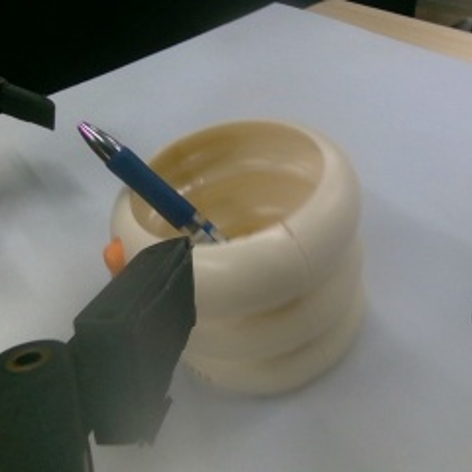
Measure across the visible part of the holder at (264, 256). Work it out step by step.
Real size: about 12.4 cm
Opposite edges: (245, 122), (290, 389)
Apparent size = sqrt((290 - 245)^2 + (389 - 122)^2) = 271 px
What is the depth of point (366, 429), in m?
0.188
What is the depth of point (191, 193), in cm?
21.1
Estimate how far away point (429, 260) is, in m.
0.248
